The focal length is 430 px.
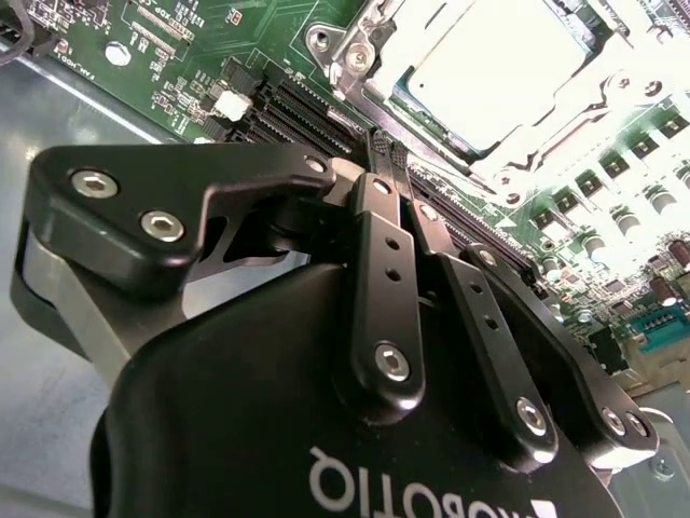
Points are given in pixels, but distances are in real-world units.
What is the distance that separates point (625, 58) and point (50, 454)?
0.181m

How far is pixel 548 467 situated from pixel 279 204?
3.28 inches

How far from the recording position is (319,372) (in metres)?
0.071

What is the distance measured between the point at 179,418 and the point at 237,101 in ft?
0.350

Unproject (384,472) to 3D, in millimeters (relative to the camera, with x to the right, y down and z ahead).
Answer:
(6, 32, 63)

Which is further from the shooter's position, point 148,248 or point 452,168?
point 452,168

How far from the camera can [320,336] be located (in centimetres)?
7.8

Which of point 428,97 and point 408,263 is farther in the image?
point 428,97

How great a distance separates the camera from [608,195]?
0.522ft

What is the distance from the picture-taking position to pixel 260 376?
0.066m

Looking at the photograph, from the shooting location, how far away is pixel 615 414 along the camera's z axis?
0.306 ft

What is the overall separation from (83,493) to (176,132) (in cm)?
12.3

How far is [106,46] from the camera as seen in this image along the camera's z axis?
143 mm

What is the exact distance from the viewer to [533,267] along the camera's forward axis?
0.616ft

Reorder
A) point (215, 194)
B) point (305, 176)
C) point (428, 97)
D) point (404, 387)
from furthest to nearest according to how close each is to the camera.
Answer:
1. point (428, 97)
2. point (305, 176)
3. point (215, 194)
4. point (404, 387)

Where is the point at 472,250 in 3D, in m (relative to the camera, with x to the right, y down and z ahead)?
(0.039, -0.002, 0.129)

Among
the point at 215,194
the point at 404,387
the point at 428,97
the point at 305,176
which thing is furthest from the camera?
the point at 428,97

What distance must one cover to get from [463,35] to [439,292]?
0.078 m

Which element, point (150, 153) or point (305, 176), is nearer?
point (150, 153)

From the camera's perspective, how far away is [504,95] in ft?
0.449

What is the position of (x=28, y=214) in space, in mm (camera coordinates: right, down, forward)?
(-54, -7, 72)

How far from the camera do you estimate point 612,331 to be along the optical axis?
21.4 cm

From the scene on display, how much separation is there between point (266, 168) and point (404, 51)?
0.061 m
